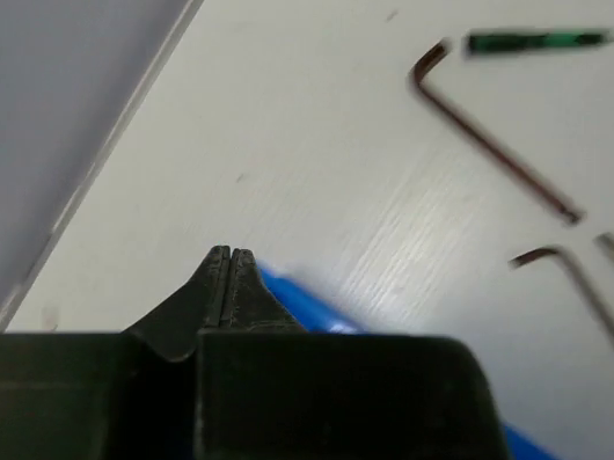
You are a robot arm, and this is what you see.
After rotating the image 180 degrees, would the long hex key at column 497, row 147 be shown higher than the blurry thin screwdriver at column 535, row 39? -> yes
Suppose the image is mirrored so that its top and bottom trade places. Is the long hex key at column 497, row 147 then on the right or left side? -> right
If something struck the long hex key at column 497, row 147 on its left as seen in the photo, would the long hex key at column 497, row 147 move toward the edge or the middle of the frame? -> the edge
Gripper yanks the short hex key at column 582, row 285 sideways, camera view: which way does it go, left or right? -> left
